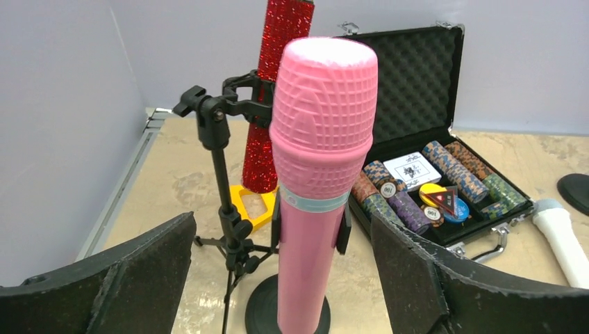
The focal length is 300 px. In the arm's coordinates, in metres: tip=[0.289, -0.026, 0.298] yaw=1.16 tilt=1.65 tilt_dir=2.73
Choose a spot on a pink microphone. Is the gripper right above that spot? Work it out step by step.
Pink microphone: at (326, 92)
Spot straight below the gripper: (283, 218)
Gap right in the picture ≈ 0.013 m
Gap up in the picture ≈ 0.005 m
Picture right, in the arm's axes = (cos(yaw), sin(yaw)) = (cos(1.16), sin(1.16)) = (0.399, 0.917)
Picture up, in the arm's axes = (-sin(yaw), cos(yaw)) = (-0.917, 0.399)
Move = gap right * picture right + gap up * picture up = 0.013 * (0.399, 0.917) + 0.005 * (-0.917, 0.399) = (0.001, 0.014) m
New position = tip + move = (0.289, -0.026) + (0.001, 0.014) = (0.290, -0.012) m
Distance to move = sqrt(0.001^2 + 0.014^2) = 0.014 m
Lined up (within 0.02 m)? 0.014 < 0.02, so yes
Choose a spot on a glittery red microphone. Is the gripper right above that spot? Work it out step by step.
Glittery red microphone: at (295, 21)
Spot straight below the gripper: (283, 218)
Gap right in the picture ≈ 0.003 m
Gap up in the picture ≈ 0.157 m
Picture right, in the arm's axes = (cos(yaw), sin(yaw)) = (cos(1.16), sin(1.16)) = (0.399, 0.917)
Picture up, in the arm's axes = (-sin(yaw), cos(yaw)) = (-0.917, 0.399)
Move = gap right * picture right + gap up * picture up = 0.003 * (0.399, 0.917) + 0.157 * (-0.917, 0.399) = (-0.143, 0.065) m
New position = tip + move = (0.289, -0.026) + (-0.143, 0.065) = (0.146, 0.039) m
Distance to move = sqrt((-0.143)^2 + 0.065^2) = 0.157 m
Lined up (within 0.02 m)? 0.157 >= 0.02, so no
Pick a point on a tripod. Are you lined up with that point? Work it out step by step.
Tripod: at (213, 108)
Spot straight below the gripper: (283, 218)
Gap right in the picture ≈ -0.051 m
Gap up in the picture ≈ 0.089 m
Picture right, in the arm's axes = (cos(yaw), sin(yaw)) = (cos(1.16), sin(1.16)) = (0.399, 0.917)
Picture up, in the arm's axes = (-sin(yaw), cos(yaw)) = (-0.917, 0.399)
Move = gap right * picture right + gap up * picture up = -0.051 * (0.399, 0.917) + 0.089 * (-0.917, 0.399) = (-0.102, -0.011) m
New position = tip + move = (0.289, -0.026) + (-0.102, -0.011) = (0.187, -0.037) m
Distance to move = sqrt((-0.102)^2 + (-0.011)^2) = 0.103 m
Lined up (within 0.02 m)? 0.103 >= 0.02, so no
